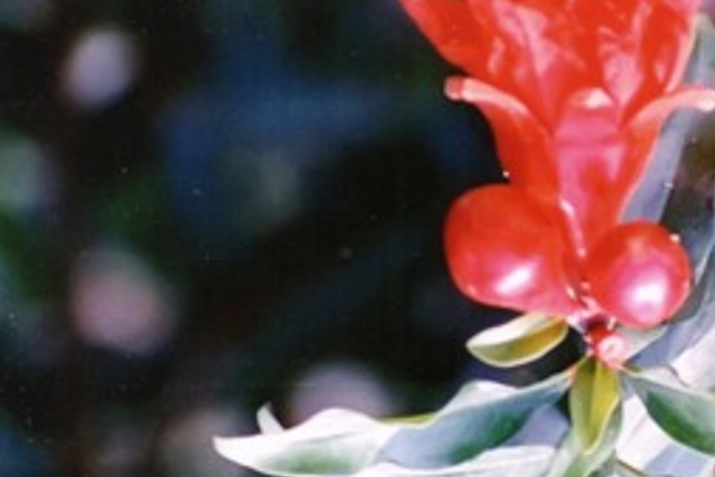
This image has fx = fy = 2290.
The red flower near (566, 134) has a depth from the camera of 302 mm.
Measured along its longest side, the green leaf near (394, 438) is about 46 mm.
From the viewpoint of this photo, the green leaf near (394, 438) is 311 mm away.
